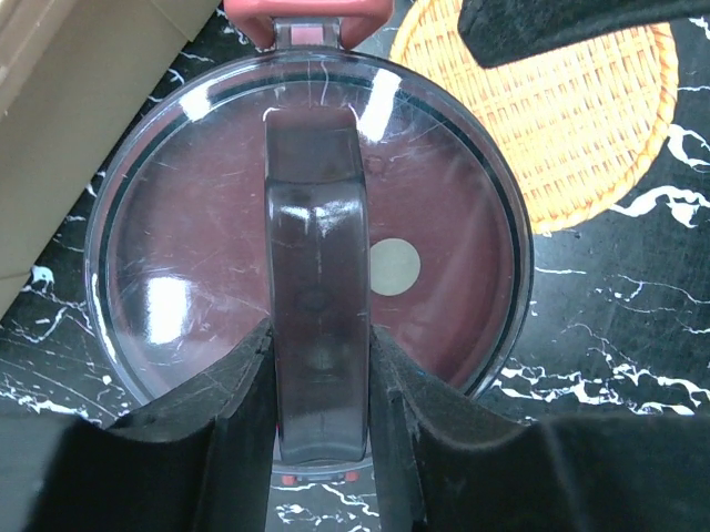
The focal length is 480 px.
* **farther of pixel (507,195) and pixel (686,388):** pixel (686,388)
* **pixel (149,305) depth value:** 15.0 cm
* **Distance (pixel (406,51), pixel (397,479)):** 28.5 cm
